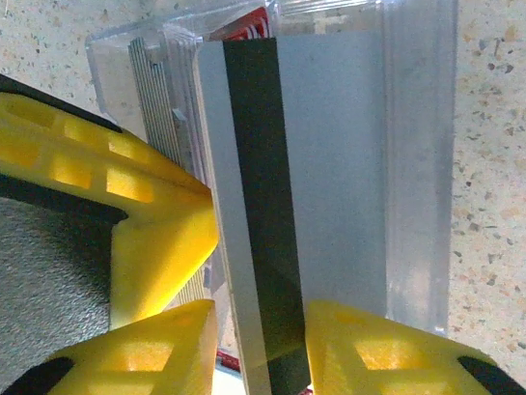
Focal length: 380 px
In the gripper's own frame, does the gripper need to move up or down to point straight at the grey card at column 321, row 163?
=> Up.
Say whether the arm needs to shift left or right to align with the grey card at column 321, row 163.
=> Right.
